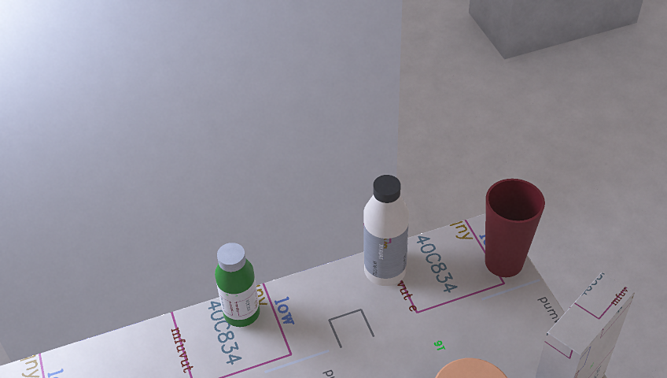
how far is the surface at (543, 72) from the surface at (397, 281) in real life
A. 138 cm B. 91 cm
Answer: A. 138 cm
Is the cup at (509, 233) in excess of 200 cm from the lens?
A. No B. Yes
Answer: A. No
Is the bottle at (385, 232) nearer the camera than the surface at (543, 72), or is it the reverse?
A. the bottle at (385, 232) B. the surface at (543, 72)
Answer: A. the bottle at (385, 232)
What's the camera depth reading for the surface at (511, 263)?
A. 107 cm B. 60 cm
Answer: A. 107 cm
Can you tell how far the surface at (390, 191) is from the camera?
A. 67 cm B. 99 cm
Answer: B. 99 cm
Work out how much farther the surface at (256, 276) lies from the camera than the surface at (488, 227) does.
A. 31 cm B. 62 cm
Answer: B. 62 cm
